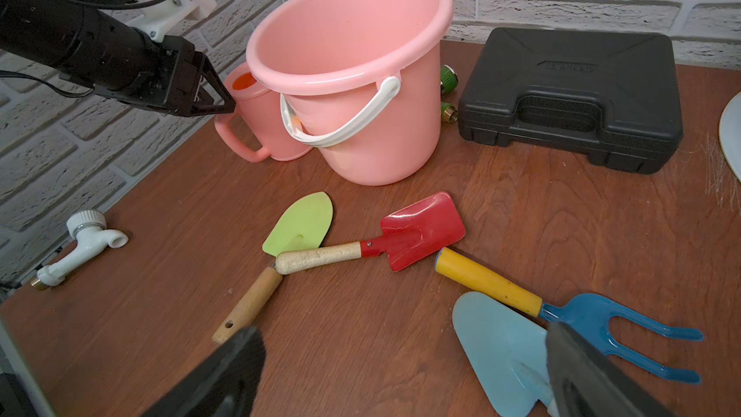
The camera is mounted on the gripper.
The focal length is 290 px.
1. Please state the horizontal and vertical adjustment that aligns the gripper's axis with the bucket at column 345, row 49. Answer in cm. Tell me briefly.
Go 9.0 centimeters left and 5.2 centimeters up.
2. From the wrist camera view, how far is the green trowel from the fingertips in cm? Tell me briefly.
32.0 centimeters, roughly.
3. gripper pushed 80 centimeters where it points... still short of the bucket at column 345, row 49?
No
